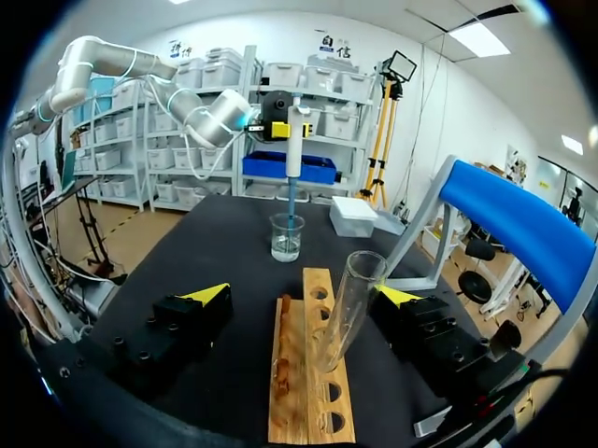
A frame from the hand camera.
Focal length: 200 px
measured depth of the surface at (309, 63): 5.6 ft.
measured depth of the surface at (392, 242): 1.7 ft.
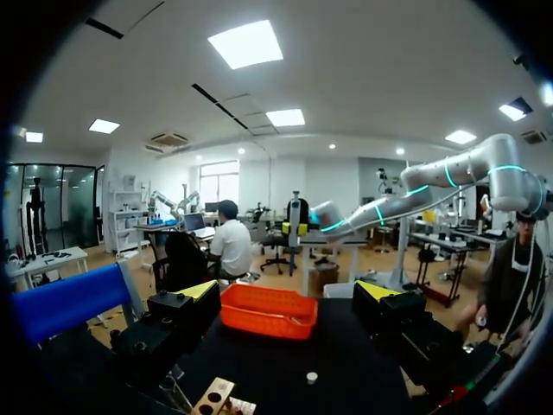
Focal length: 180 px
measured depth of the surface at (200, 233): 6.8 ft.
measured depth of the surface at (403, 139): 10.5 ft.
